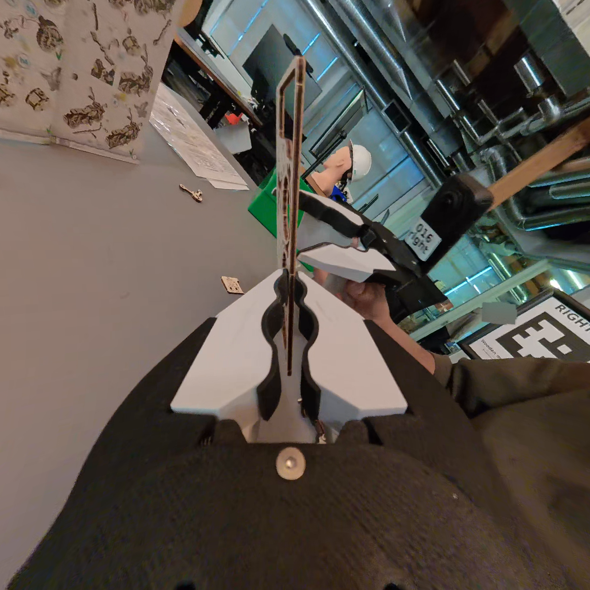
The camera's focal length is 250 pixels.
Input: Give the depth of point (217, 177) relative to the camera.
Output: about 46.1 cm
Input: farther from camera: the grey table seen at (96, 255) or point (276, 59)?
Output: point (276, 59)
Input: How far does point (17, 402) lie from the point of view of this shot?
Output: about 10.4 cm
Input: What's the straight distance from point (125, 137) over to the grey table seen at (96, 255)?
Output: about 15.8 cm
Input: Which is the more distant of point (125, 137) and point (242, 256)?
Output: point (242, 256)
